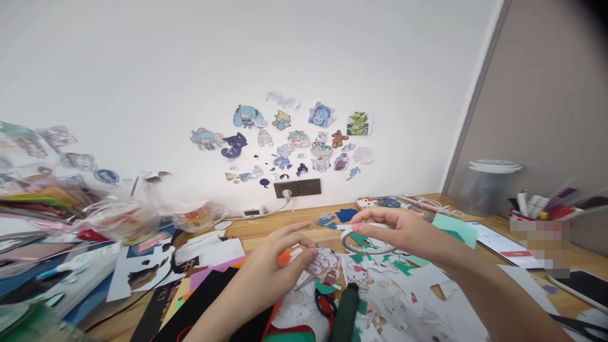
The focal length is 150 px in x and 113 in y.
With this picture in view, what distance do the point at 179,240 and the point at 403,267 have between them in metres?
0.630

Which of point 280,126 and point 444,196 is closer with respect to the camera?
point 280,126

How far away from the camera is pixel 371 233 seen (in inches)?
7.05

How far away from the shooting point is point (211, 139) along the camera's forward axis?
1.508 ft

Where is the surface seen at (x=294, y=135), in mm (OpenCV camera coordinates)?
(-30, -153, 485)

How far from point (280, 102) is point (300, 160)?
240 millimetres

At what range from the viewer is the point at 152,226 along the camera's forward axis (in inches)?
17.91

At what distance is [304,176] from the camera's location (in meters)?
0.549

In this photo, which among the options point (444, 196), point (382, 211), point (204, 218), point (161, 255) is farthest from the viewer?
point (444, 196)

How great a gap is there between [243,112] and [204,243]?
509 mm

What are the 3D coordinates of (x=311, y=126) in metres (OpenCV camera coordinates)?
(0.023, -0.190, 0.478)

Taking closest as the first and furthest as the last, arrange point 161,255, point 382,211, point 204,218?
1. point 382,211
2. point 161,255
3. point 204,218

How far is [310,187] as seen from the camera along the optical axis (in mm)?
568

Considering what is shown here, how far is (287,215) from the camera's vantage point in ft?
1.889

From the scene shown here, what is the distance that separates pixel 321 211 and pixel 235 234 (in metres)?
0.310

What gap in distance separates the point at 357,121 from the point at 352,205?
41.2cm

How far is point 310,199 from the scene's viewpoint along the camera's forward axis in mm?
601

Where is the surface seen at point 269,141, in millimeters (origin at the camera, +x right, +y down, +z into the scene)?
(-113, -128, 483)

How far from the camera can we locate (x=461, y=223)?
40.8 cm

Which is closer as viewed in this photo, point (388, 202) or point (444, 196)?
point (388, 202)

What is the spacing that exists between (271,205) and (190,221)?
0.853 feet

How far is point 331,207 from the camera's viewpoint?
1.986 feet

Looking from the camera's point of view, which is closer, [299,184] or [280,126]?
[280,126]
